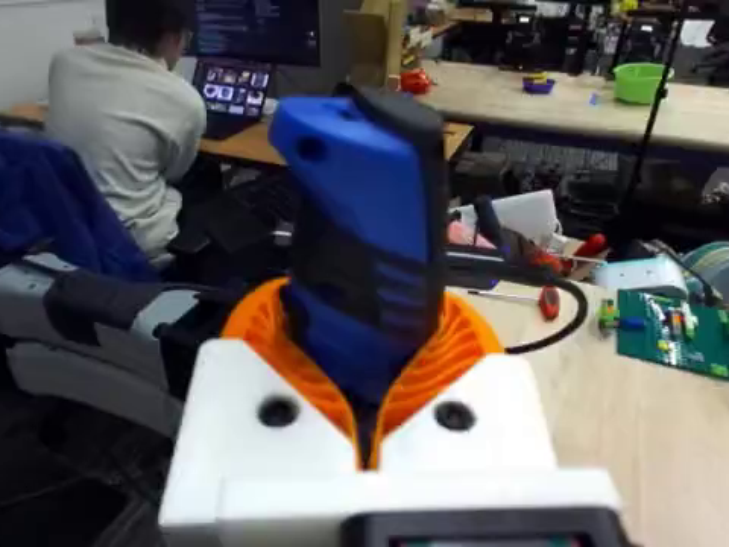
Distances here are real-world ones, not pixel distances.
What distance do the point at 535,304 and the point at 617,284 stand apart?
175mm

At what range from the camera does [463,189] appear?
2753 mm

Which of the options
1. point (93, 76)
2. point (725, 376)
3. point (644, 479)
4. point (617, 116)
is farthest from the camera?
point (617, 116)

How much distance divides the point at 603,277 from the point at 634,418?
1.138 feet

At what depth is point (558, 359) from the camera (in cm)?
70.7

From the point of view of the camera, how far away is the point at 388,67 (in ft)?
7.518

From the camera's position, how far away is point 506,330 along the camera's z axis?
0.760m

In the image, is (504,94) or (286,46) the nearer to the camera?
(286,46)

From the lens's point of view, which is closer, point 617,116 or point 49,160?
point 49,160

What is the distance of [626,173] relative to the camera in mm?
2643

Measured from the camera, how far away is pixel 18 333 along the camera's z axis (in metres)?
0.441

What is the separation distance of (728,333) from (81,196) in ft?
3.875

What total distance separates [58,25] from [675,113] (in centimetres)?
244.1

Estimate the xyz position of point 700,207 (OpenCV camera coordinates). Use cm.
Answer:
(132.3, -26.1, 222.4)

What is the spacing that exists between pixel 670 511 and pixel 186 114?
1.323m

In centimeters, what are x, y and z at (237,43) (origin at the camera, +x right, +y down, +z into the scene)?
(-43.6, -79.2, 188.5)

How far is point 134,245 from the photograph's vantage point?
1.312 meters

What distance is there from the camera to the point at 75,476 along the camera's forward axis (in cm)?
153.3

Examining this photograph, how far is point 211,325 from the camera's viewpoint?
385mm

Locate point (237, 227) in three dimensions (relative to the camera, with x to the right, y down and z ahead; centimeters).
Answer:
(-23.0, -8.4, 99.7)

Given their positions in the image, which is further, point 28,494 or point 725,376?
point 28,494

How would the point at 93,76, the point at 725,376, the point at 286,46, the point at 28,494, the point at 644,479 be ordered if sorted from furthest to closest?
the point at 286,46 > the point at 28,494 > the point at 93,76 > the point at 725,376 > the point at 644,479

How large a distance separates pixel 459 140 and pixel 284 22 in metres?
0.694
